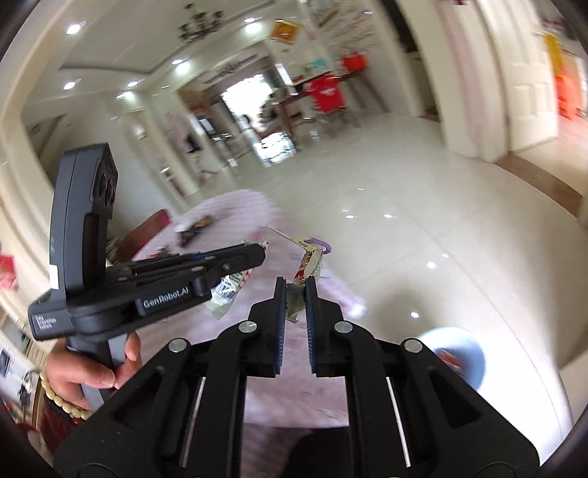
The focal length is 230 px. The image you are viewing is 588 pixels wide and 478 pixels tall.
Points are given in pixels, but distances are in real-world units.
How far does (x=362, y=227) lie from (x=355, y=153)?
1.071 meters

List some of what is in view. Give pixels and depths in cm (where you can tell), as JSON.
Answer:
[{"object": "red-and-white checked wrapper", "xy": [307, 266]}, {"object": "silver wrapper", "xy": [226, 294]}, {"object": "white-and-blue bin", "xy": [459, 353], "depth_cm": 41.1}, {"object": "glossy tiled floor", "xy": [422, 221], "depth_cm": 105.5}]

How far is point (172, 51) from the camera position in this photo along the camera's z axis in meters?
2.609

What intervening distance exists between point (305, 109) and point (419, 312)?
13.392 feet

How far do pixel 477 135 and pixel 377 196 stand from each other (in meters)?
0.847

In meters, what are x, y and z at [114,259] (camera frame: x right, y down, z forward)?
(-3.017, 0.548, 2.864)

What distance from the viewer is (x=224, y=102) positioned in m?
4.245

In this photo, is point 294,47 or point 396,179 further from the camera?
point 294,47

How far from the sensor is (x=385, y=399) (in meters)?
0.044

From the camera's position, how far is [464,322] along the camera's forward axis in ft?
1.948

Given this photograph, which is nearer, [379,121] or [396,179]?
[396,179]

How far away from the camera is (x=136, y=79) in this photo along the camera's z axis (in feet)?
8.533

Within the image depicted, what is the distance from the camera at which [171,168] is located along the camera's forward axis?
376.9cm

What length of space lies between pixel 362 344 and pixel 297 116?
15.466ft

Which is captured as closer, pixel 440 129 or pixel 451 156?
pixel 451 156

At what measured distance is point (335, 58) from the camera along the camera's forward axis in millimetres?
3011

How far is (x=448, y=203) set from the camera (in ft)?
3.436

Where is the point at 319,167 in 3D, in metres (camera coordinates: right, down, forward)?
(0.229, -0.587, 2.173)
